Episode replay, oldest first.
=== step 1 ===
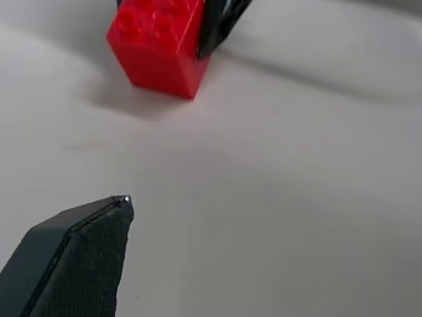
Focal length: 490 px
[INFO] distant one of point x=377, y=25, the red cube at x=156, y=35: Point x=377, y=25
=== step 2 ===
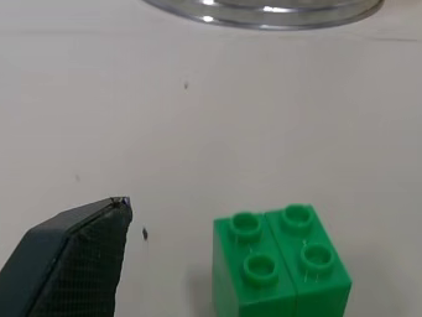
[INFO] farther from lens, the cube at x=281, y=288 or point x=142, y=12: Point x=142, y=12
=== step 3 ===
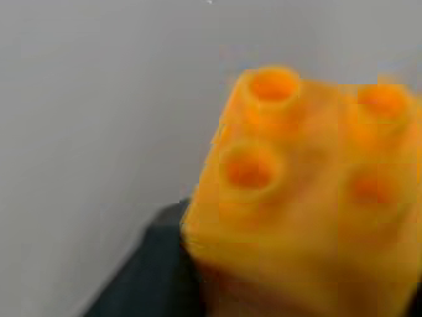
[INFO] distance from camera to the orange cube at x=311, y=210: 7 centimeters
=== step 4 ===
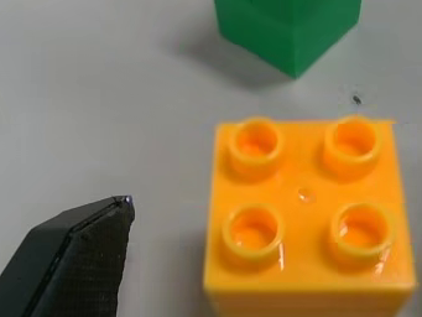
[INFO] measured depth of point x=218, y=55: 15 centimeters
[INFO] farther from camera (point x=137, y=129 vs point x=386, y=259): Point x=137, y=129
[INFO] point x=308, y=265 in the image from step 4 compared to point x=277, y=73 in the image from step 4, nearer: Point x=308, y=265 in the image from step 4
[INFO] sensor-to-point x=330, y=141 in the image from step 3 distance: 7 centimeters
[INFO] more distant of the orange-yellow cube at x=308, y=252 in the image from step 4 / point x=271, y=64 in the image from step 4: Point x=271, y=64 in the image from step 4
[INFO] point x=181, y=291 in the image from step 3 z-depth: 6 centimeters
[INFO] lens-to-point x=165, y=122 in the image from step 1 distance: 23 centimeters
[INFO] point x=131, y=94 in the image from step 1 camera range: 24 centimeters
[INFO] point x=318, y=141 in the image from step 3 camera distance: 8 centimeters
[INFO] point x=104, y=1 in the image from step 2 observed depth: 37 centimeters
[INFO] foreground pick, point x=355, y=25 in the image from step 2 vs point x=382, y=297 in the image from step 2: Point x=382, y=297 in the image from step 2
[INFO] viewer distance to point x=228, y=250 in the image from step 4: 7 centimeters
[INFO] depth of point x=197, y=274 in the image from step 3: 7 centimeters
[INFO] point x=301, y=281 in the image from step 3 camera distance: 7 centimeters
